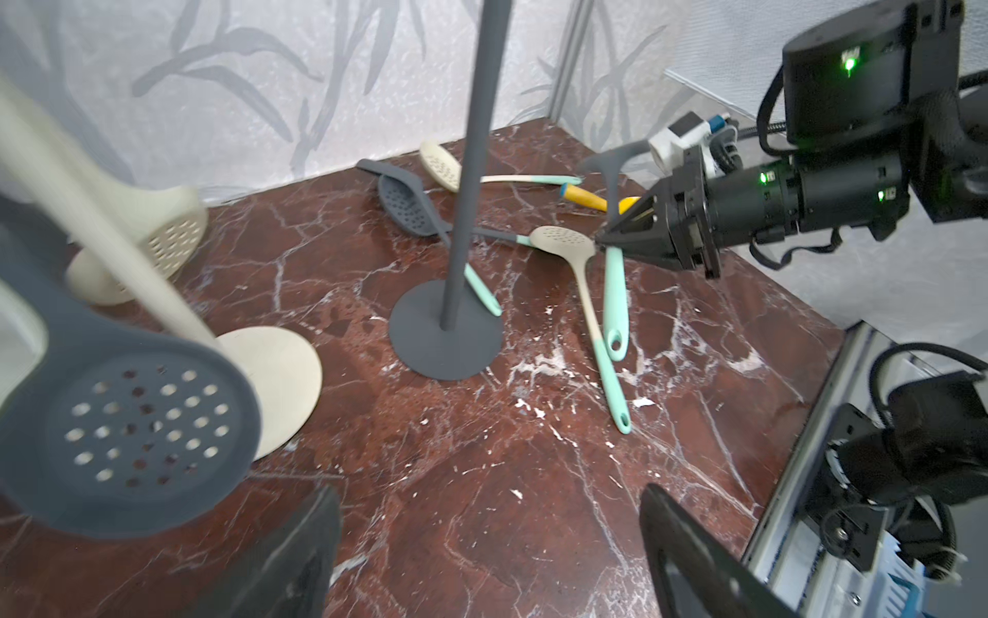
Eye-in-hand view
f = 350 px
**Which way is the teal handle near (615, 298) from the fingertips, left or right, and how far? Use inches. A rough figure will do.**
Right 4 in.

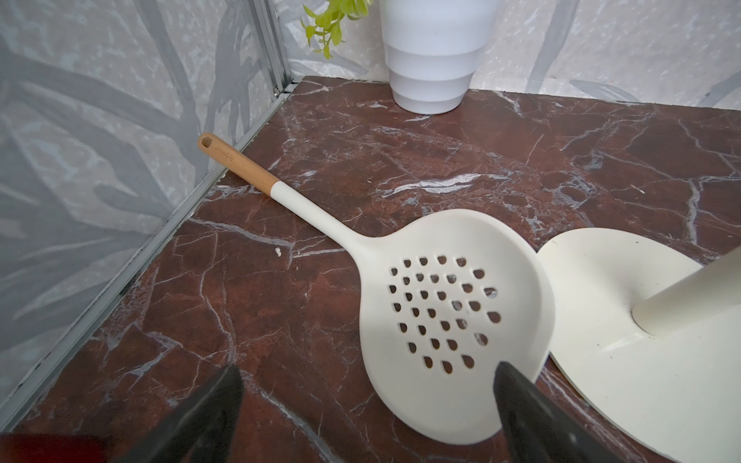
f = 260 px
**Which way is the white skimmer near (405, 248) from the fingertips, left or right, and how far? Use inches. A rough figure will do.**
Right 1 in.

